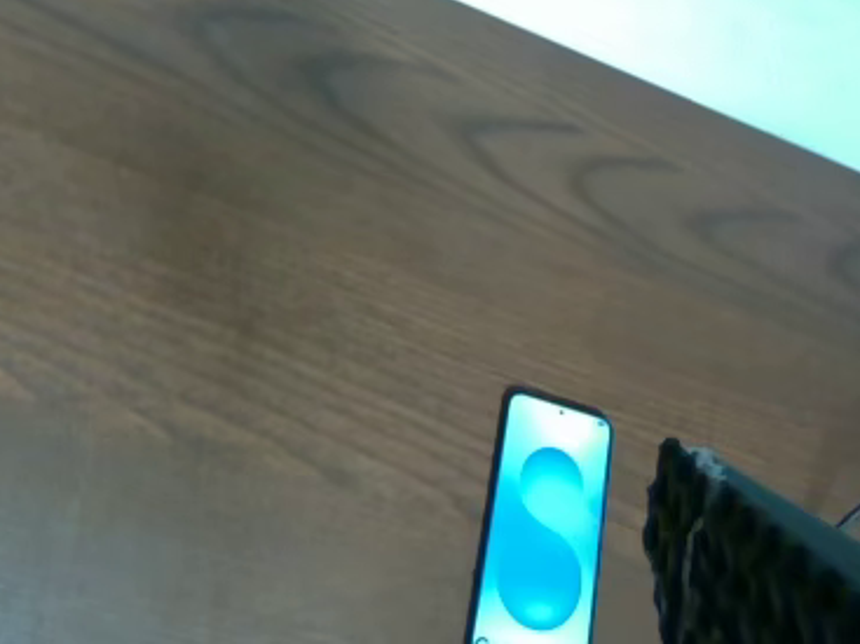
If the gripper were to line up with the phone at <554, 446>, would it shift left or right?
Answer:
Right.
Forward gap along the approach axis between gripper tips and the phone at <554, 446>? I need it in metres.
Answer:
About 0.290 m.
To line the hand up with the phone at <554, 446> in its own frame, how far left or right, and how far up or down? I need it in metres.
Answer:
0.143 m to the right, 0.258 m down.
